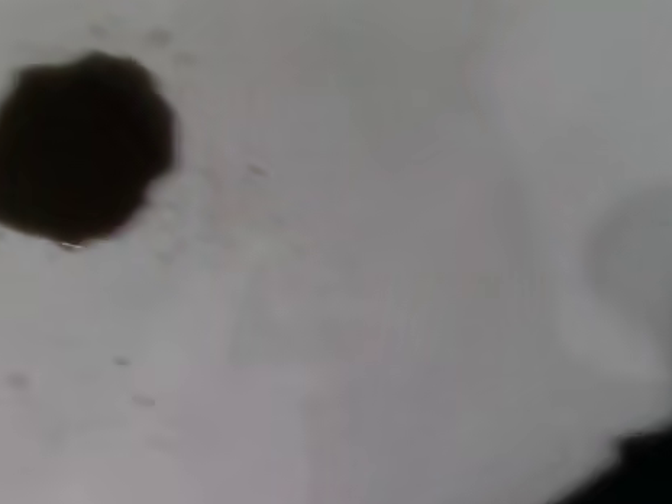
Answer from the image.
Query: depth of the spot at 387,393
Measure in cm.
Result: 22.5 cm.
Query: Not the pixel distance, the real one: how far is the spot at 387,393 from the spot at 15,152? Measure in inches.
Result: 4.5 in.
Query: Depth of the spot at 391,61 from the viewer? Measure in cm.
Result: 24.1 cm.
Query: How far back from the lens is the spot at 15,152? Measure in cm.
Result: 23.2 cm.
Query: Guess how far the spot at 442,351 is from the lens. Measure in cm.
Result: 22.7 cm.
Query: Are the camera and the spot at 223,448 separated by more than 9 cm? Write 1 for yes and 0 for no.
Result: 1
